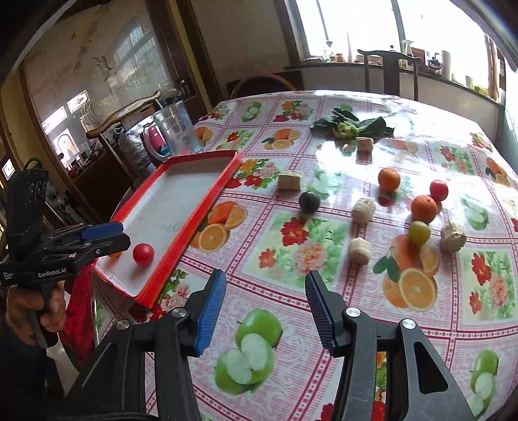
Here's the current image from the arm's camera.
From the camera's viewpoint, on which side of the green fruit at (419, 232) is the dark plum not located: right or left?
right
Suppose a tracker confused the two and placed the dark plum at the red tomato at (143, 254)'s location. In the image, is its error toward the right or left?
left
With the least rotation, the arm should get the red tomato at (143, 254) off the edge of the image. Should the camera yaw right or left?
right
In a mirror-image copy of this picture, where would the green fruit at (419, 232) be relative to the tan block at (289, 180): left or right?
left
